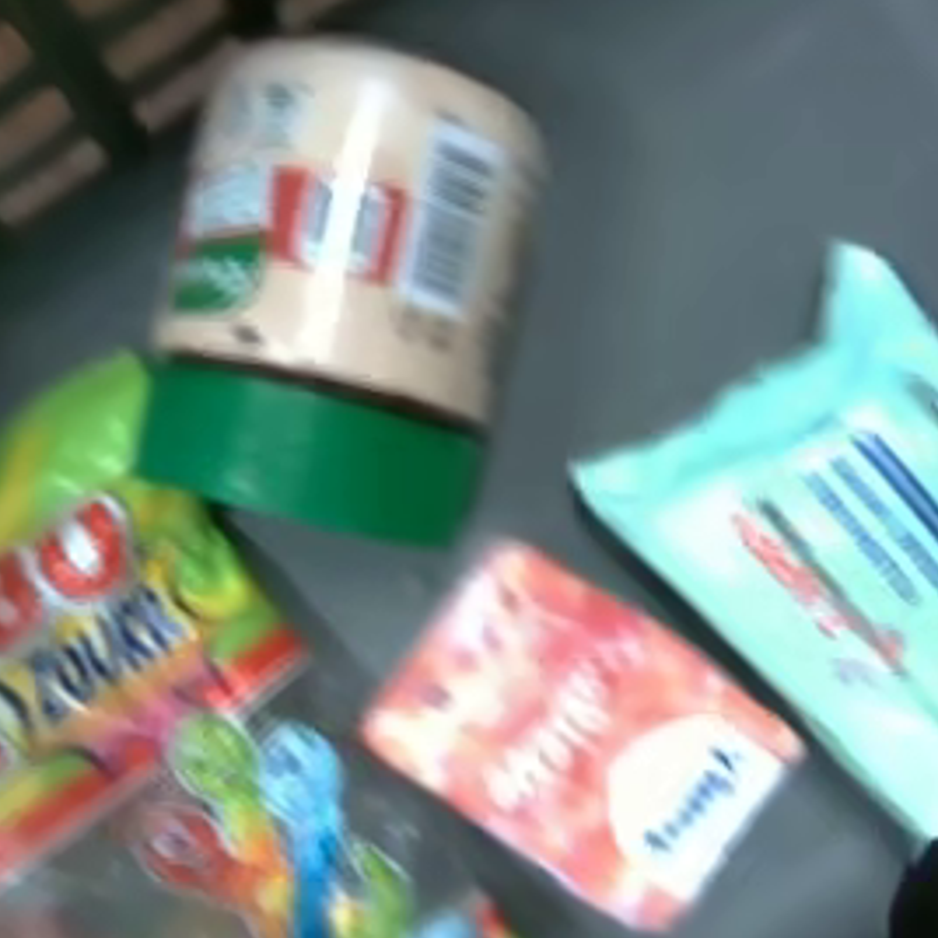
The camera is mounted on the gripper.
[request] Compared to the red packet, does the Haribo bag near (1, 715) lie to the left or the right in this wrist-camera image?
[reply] left
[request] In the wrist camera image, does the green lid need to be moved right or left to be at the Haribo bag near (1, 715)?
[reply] left
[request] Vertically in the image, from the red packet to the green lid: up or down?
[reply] up
